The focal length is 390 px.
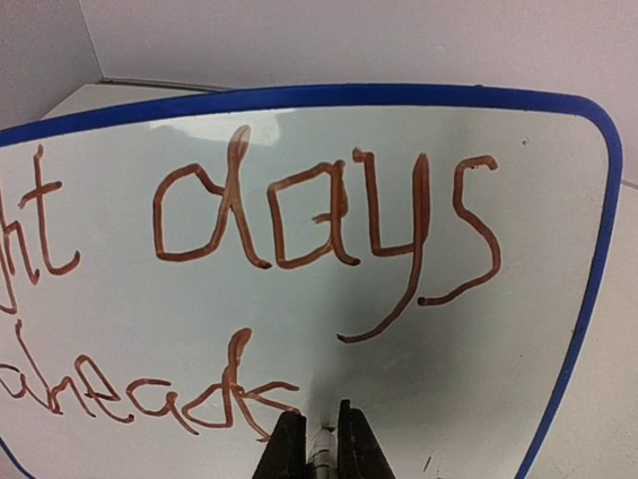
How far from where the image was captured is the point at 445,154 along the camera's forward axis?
9.5 centimetres

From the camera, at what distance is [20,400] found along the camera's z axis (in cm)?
14.3

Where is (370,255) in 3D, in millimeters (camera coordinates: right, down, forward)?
(14, 5, 106)

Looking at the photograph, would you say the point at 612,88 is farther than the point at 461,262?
Yes

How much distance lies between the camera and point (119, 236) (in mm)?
107

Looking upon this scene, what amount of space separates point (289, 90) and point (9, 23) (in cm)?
64.6

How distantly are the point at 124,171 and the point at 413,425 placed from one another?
0.429ft

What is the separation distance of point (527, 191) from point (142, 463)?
191 millimetres

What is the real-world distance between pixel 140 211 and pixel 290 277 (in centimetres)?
4.7

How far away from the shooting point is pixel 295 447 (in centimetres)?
7.8

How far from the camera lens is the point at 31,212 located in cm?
10.5

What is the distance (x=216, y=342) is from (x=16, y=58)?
2.113 ft

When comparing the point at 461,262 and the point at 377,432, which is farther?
the point at 377,432

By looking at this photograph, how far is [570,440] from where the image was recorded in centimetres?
20.5

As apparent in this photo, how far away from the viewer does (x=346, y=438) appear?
3.15 inches

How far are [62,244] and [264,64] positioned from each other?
1.498 feet

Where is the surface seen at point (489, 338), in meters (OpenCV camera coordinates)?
(0.056, 0.033, 0.116)

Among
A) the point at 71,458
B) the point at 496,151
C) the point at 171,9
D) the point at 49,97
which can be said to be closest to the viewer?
the point at 496,151

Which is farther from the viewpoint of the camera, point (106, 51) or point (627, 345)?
point (106, 51)

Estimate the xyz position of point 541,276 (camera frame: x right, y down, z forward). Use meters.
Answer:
(0.069, 0.012, 0.108)

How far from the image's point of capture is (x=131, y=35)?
1.738 feet

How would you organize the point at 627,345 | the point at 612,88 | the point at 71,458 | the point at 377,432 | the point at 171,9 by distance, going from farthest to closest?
the point at 171,9
the point at 612,88
the point at 627,345
the point at 71,458
the point at 377,432

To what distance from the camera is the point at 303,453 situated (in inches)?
3.19
